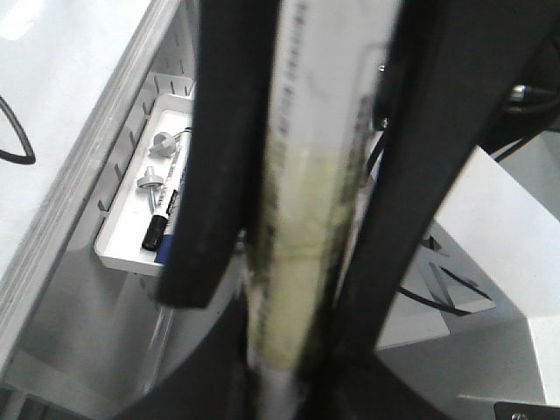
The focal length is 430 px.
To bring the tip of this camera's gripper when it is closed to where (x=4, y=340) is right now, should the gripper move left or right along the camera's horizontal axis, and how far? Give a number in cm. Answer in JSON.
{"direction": "left", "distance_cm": 12.5}

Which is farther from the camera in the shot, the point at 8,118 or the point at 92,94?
the point at 92,94

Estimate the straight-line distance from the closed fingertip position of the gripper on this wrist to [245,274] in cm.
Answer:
4.1

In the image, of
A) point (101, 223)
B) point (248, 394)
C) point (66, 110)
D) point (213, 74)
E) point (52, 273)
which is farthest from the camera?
point (101, 223)

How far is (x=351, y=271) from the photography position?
2.75 inches

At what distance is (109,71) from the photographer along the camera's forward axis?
0.286m

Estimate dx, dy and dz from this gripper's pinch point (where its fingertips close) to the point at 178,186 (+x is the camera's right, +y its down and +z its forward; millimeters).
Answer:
(-101, -39, 315)

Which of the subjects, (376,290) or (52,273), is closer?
(376,290)

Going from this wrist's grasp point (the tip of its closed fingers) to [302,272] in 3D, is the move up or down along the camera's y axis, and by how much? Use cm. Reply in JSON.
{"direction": "up", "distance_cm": 2.0}

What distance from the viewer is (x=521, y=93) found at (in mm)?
430

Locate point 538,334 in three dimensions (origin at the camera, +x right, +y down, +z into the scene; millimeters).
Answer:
(220, 121, 372)

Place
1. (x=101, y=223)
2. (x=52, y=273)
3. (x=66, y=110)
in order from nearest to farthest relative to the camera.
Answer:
(x=52, y=273) < (x=66, y=110) < (x=101, y=223)

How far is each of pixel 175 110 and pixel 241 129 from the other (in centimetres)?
44.6

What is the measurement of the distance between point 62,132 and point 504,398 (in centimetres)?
44.6

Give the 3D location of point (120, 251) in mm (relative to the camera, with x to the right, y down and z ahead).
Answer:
(-143, 52, 386)

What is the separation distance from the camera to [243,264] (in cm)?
8.1

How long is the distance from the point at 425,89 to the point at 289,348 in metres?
0.051

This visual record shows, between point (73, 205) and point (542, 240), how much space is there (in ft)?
1.316

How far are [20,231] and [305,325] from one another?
0.195 meters

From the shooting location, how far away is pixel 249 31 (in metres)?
0.059

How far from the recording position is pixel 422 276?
488 mm

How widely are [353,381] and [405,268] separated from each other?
2.1cm

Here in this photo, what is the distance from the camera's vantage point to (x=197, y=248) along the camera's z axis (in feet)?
0.234

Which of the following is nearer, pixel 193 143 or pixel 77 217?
pixel 193 143

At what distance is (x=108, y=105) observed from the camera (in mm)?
275

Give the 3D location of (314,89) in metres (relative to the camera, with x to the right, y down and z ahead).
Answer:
(0.005, -0.014, 0.061)

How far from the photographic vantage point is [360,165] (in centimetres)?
6.8
